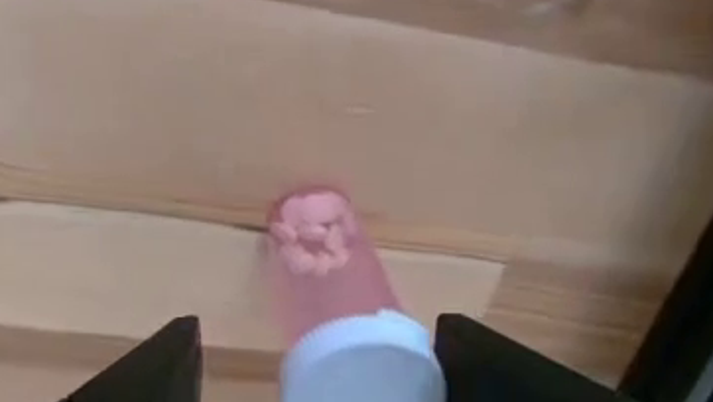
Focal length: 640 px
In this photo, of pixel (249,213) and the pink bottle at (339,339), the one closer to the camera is the pink bottle at (339,339).
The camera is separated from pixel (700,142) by 17 cm.
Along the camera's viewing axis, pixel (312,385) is 10 cm out.
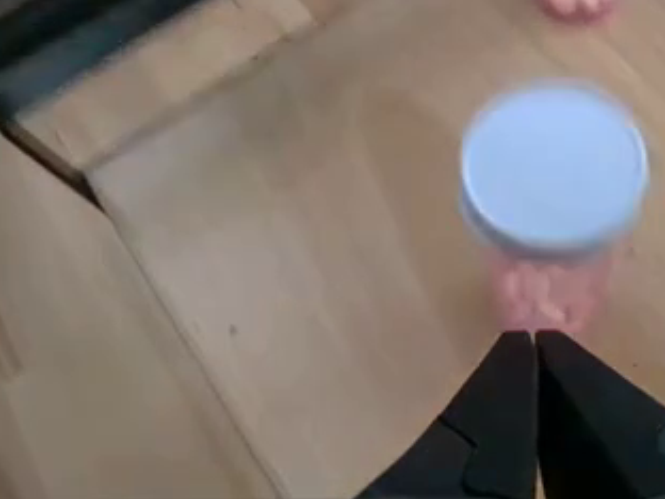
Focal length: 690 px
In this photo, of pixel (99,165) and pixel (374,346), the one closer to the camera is pixel (374,346).
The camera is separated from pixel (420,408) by 14 cm.
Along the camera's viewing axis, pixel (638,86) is 16 cm out.
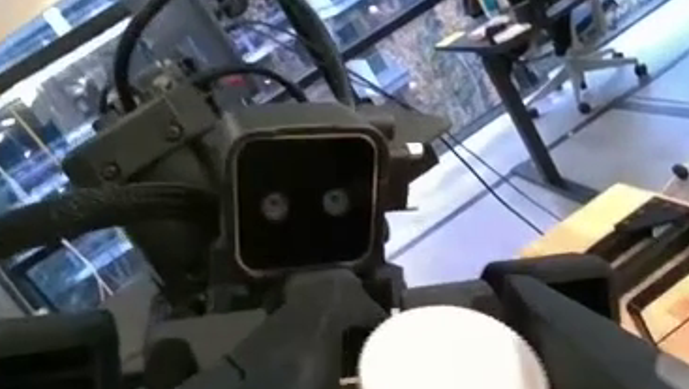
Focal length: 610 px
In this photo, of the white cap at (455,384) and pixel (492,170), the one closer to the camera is the white cap at (455,384).
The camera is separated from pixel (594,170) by 258 cm.
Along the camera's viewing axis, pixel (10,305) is 243 cm out.
